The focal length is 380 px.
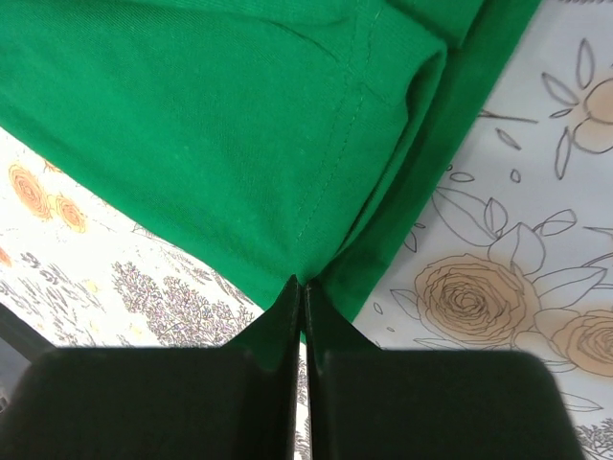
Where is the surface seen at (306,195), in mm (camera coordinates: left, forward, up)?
(0, 137, 14)

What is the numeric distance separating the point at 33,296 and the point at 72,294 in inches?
3.56

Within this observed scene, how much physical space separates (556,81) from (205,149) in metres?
0.119

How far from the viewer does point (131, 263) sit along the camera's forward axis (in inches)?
9.20

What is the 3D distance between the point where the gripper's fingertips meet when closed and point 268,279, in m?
0.027

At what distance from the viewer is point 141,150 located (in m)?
0.174

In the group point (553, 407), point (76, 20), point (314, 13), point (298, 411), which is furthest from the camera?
point (76, 20)

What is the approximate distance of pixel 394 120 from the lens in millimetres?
106

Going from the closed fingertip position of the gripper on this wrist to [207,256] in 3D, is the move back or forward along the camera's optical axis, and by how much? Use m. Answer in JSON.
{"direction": "forward", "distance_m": 0.036}

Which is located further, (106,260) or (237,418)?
(106,260)

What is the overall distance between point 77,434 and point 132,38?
153mm

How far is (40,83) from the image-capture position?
0.185 metres

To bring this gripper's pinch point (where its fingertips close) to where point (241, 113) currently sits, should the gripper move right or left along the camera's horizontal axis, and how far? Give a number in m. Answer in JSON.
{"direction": "left", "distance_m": 0.022}

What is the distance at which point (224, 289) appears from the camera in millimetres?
199

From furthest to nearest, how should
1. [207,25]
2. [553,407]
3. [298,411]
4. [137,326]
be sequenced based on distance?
[137,326] → [207,25] → [298,411] → [553,407]

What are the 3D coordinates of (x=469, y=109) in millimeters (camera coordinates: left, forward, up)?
(-43, 99, 33)

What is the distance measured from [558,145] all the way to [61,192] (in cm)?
25.7

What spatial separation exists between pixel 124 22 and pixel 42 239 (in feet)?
0.695

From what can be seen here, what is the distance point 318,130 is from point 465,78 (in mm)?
46

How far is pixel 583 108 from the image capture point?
8.9 cm

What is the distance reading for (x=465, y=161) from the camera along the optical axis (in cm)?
10.8

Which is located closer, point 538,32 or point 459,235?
point 538,32

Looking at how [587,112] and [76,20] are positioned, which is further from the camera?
[76,20]

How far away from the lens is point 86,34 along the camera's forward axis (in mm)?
153

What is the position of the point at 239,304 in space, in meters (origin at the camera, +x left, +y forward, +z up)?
(0.035, 0.199, -0.037)

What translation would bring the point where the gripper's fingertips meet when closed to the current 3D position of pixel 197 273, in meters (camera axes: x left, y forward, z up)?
(0.058, 0.054, -0.002)

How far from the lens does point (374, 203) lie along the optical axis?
122mm
